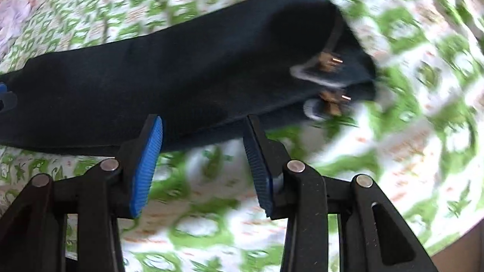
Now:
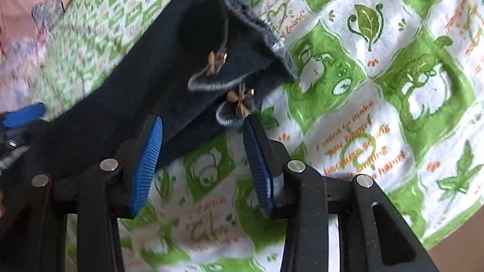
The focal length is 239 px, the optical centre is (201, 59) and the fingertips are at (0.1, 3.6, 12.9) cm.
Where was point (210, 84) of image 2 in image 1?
[318, 79]
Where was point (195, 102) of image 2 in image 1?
[295, 89]
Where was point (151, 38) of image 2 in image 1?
[235, 14]
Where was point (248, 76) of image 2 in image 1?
[351, 84]
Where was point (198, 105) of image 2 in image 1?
[298, 93]
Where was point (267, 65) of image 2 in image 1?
[367, 80]
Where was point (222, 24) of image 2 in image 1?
[329, 32]
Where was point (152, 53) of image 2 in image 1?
[234, 28]
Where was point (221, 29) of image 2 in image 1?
[326, 36]
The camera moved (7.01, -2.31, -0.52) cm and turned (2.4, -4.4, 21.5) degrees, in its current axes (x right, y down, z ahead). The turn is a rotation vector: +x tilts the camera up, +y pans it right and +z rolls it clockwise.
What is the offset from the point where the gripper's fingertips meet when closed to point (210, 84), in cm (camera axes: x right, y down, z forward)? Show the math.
Same point in image 1: (318, 79)
Lens distortion: too large to triangulate
Depth: about 12.0 cm
Right of the camera = (x - centre x) * depth / focal length = (210 - 201) * 12.0 / 239 = 0.5 cm
Down from the camera = (y - centre y) * depth / focal length = (84 - 59) * 12.0 / 239 = 1.3 cm
From the fingertips = (right, down, depth) - fingertips = (0.5, 1.3, 12.0) - (0.1, 3.6, 12.9) = (0.4, -2.3, -0.9) cm
Between the fingers? no
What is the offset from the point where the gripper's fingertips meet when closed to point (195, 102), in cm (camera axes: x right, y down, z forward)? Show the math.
Same point in image 1: (295, 89)
Lens distortion: small
Corrected for the turn = (295, 89) rotated by (-2.4, 4.4, -21.5) degrees = (323, 59)
Disparity in x = 323 - 195 = 128 px
Pixels from centre = 323 - 201 = 122 px
Depth = (focal length * move right - pixels from centre * move ahead) / disparity = (239 * 7.01 - 122 * (-0.52)) / 128 = (1675.39 - (-63.44)) / 128 = 1738.83 / 128 = 13.6 cm
Right of the camera = (x - centre x) * depth / focal length = (195 - 201) * 13.6 / 239 = -0.3 cm
Down from the camera = (y - centre y) * depth / focal length = (102 - 59) * 13.6 / 239 = 2.4 cm
From the fingertips = (right, down, depth) - fingertips = (-0.3, 2.4, 13.6) - (0.1, 3.6, 12.9) = (-0.4, -1.2, 0.7) cm
Between the fingers? maybe
